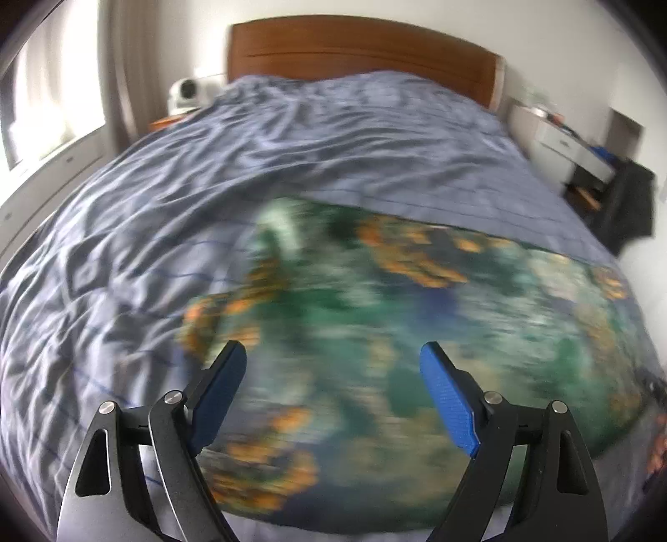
closer to viewer point <126, 209> vs point <462, 197>: Point <126, 209>
true distance point <488, 170> to point <445, 369>: 74.1 cm
camera range to point <488, 170>: 60.0 cm
closer to viewer point <209, 87> vs point <445, 369>: Point <445, 369>
